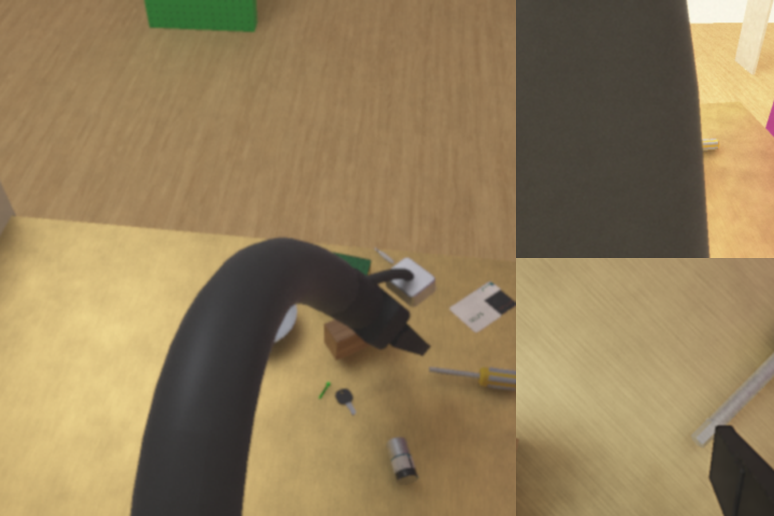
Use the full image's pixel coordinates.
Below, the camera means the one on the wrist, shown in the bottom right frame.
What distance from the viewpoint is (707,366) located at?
169 mm

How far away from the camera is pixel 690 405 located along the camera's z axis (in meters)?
0.162

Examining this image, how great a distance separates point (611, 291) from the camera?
0.561ft

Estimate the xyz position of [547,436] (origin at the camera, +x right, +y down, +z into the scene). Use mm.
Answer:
(-44, 22, 149)

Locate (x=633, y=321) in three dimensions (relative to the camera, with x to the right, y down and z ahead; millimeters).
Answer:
(-6, -31, 169)

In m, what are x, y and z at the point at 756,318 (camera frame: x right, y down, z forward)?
(0.056, -0.033, 0.179)

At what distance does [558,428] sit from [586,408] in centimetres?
1.6

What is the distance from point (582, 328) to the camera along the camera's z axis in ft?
0.539

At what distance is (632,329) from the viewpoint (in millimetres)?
168

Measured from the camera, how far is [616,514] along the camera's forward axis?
145 millimetres

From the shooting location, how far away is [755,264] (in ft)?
0.612

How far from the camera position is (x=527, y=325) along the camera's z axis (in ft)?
0.526

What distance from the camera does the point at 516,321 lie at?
6.31 inches
